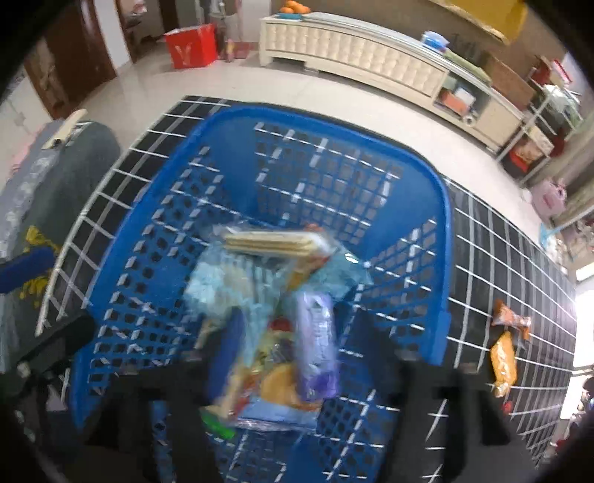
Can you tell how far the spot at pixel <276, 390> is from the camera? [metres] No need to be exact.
Roughly 0.15 metres

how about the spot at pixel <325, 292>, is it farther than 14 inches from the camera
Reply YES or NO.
NO

